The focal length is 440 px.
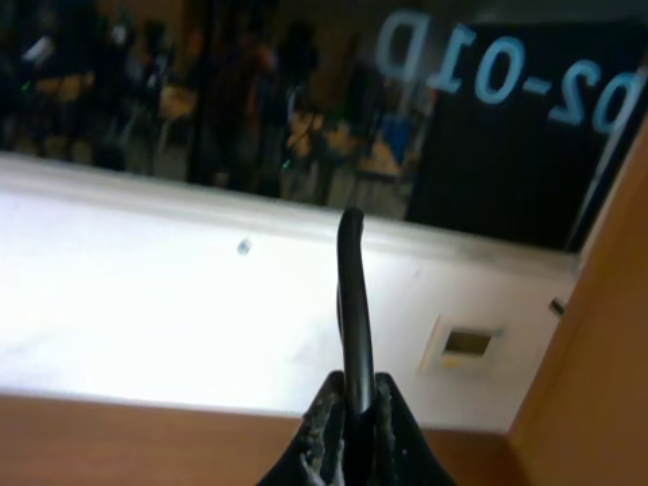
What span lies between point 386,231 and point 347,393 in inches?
24.86

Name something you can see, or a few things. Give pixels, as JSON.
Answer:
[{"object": "black cable", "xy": [354, 292]}]

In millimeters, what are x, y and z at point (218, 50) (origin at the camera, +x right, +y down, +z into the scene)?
(-143, -263, 610)

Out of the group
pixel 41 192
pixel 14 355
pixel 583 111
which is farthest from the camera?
pixel 14 355

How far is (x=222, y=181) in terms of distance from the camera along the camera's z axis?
26.99 inches

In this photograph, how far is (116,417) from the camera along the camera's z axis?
0.76 m

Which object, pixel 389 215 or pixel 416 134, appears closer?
pixel 416 134

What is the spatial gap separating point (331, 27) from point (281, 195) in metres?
0.25

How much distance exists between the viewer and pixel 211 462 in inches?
28.06

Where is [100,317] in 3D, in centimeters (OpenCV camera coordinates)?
(-34.6, 11.7, 71.3)

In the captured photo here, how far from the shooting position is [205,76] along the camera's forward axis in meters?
0.62

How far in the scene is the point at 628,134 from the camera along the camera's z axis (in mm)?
682

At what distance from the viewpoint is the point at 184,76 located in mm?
622

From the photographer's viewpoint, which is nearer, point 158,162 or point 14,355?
point 158,162

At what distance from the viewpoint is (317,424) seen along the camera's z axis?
2.74 inches

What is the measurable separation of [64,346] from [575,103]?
0.90 meters

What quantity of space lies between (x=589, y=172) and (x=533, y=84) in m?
0.19

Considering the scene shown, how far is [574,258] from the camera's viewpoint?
29.62 inches
